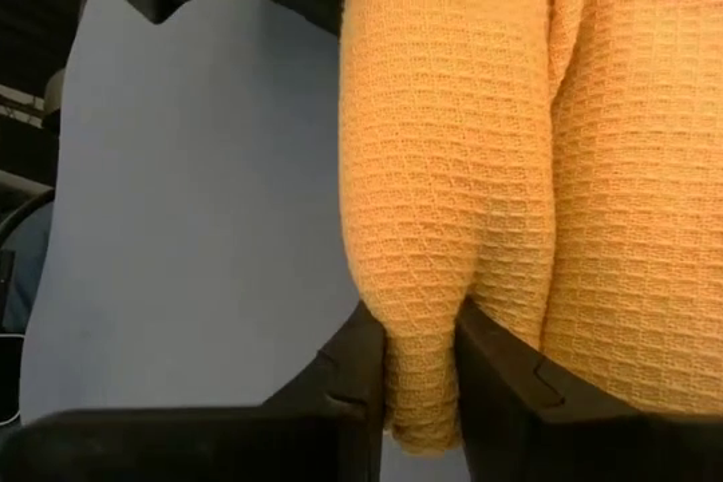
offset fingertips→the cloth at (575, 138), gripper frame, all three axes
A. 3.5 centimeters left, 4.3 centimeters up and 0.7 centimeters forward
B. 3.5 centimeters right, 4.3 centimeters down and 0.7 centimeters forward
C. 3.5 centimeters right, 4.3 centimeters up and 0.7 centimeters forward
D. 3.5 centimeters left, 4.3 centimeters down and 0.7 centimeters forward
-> C.
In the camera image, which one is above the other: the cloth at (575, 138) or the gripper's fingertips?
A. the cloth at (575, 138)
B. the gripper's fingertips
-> A.
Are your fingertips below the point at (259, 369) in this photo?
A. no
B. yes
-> A.
